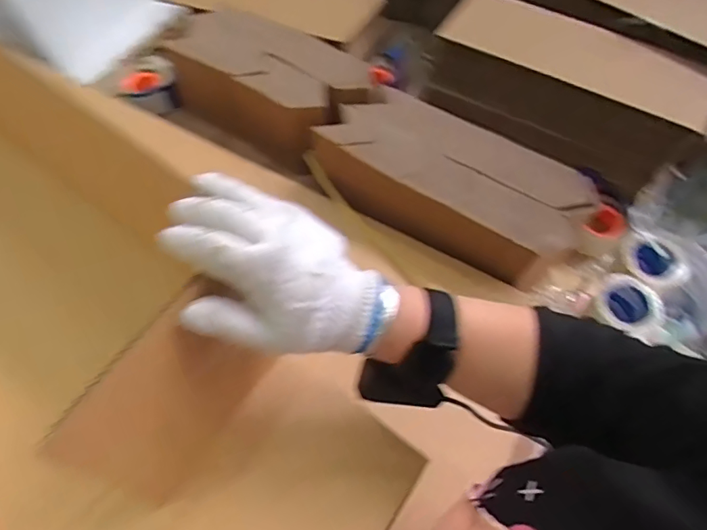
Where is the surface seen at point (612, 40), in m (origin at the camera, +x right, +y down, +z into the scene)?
(0.527, -0.456, 1.001)

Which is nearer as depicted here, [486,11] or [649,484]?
[649,484]

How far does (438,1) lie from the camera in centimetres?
112.1

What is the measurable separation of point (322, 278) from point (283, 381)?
16.5 cm

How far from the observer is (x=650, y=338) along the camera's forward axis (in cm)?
103.1

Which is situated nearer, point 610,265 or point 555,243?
point 555,243

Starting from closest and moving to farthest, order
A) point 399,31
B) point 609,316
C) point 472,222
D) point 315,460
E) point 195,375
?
point 195,375
point 315,460
point 472,222
point 609,316
point 399,31

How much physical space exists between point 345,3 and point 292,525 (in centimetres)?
109.1

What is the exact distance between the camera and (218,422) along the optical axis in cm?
43.4

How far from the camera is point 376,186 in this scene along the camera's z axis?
766mm

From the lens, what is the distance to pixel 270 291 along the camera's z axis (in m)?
0.320

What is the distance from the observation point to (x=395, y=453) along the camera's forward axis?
43.0 centimetres

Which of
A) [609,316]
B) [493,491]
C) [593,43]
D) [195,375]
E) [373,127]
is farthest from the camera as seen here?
[593,43]

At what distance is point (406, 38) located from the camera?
1.198 metres

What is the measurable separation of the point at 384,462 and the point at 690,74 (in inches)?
33.95

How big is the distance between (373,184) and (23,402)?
51.7 cm

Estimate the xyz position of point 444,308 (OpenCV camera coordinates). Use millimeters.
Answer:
(68, 33, 369)

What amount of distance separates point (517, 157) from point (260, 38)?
51.5 centimetres

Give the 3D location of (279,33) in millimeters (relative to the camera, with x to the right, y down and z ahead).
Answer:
(-132, -417, 896)

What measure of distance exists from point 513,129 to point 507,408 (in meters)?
0.769

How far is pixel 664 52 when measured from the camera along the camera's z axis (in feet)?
2.923

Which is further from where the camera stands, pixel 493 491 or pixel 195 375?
pixel 195 375

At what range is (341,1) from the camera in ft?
3.773
